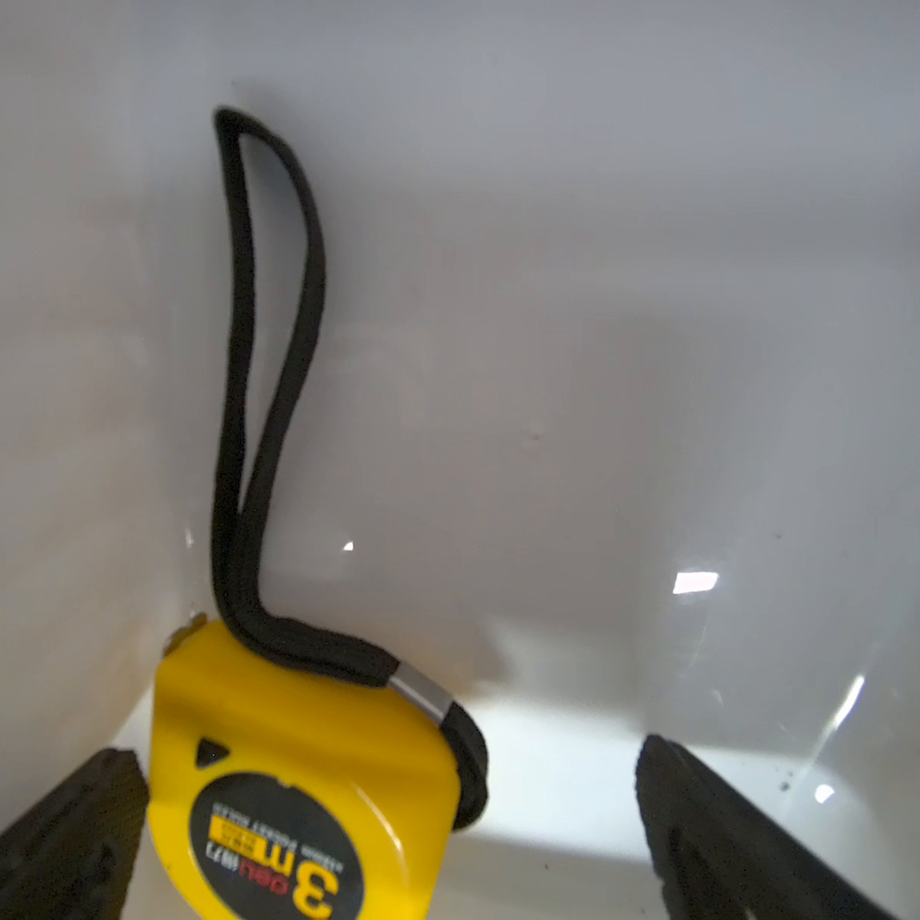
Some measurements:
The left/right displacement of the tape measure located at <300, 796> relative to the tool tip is 1.6 cm to the left.
